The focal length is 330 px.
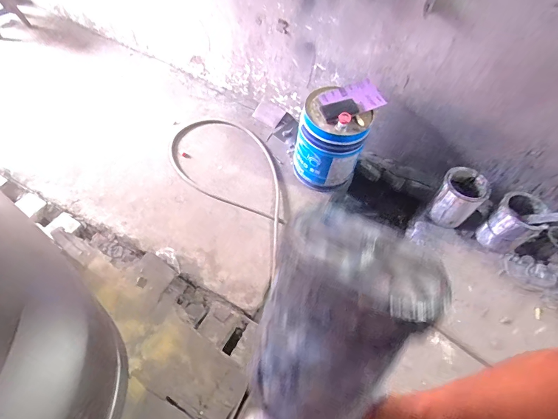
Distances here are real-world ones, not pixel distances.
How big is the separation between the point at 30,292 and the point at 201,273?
0.794 m

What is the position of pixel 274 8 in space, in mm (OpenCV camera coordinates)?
(-18, -807, 1345)

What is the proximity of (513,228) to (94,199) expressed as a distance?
5.429 ft

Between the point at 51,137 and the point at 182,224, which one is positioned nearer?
the point at 182,224

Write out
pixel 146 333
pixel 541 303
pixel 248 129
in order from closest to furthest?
pixel 146 333 < pixel 541 303 < pixel 248 129

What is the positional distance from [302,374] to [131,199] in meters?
1.394

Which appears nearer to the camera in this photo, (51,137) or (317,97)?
(317,97)

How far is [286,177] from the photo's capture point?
152.7 cm

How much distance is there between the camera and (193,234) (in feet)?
4.413

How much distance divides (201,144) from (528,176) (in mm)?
1406

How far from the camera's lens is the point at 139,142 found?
5.274 ft

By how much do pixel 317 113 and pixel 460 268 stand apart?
835 millimetres

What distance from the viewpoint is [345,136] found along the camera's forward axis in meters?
1.196

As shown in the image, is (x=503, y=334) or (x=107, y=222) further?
(x=107, y=222)

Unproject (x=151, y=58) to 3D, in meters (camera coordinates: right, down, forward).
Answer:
(-0.749, -0.889, 1.969)

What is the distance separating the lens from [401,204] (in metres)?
1.679

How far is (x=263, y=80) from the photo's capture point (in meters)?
1.692

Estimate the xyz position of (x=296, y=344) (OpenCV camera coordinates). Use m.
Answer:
(0.009, 0.073, 0.181)

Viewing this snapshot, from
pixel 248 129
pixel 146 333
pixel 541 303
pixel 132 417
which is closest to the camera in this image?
pixel 132 417

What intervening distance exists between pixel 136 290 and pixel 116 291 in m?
0.064

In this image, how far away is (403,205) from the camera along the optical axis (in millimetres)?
1679

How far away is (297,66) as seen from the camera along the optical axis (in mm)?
1510

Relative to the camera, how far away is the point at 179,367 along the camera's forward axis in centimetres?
104.6
